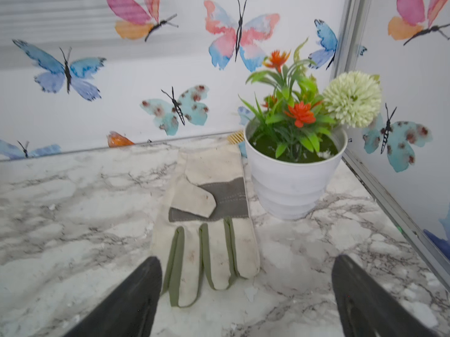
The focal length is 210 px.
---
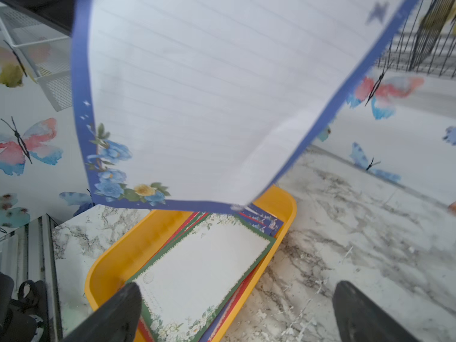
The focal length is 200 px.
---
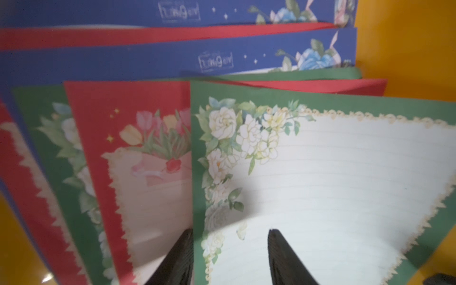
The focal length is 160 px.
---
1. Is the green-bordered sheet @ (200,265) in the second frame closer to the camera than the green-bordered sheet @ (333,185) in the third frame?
No
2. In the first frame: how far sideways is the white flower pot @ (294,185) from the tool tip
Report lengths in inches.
Right: 2.4 inches
